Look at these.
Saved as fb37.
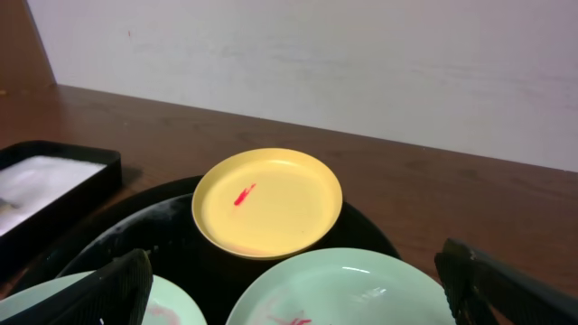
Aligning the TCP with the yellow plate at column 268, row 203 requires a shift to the left.
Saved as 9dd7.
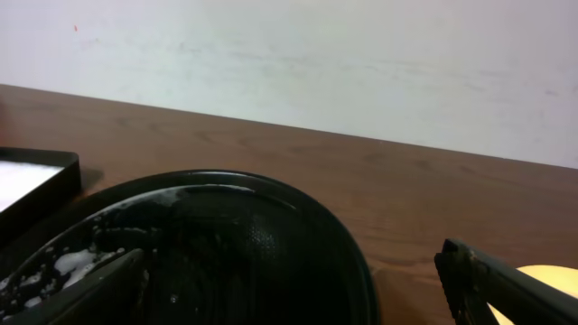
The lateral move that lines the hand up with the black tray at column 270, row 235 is 1.9 centimetres left.
